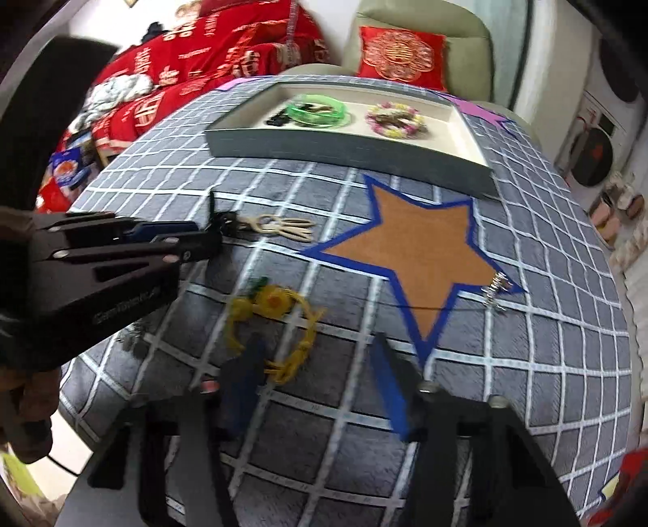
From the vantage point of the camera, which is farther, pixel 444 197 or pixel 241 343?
pixel 444 197

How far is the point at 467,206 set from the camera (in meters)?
0.18

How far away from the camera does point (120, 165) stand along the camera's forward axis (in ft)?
0.89

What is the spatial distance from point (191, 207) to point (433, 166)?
21.4 centimetres

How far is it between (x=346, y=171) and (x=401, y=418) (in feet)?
0.66

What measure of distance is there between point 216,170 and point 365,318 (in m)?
0.20

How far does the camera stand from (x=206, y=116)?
0.33 meters

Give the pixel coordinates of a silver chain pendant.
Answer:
(496, 290)

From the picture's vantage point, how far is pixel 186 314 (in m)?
0.14

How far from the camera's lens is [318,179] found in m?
0.20

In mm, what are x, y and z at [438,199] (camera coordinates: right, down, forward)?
(104, -67, 189)

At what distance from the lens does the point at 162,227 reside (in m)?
0.13

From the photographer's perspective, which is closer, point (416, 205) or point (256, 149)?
point (416, 205)

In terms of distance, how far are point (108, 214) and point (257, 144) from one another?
15.2 centimetres

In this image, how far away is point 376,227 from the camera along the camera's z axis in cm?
17.2

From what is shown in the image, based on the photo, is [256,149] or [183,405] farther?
[256,149]

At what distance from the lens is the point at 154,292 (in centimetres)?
8.0

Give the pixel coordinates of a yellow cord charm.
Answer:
(276, 320)

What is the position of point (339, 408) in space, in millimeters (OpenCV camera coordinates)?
(11, 64, 109)
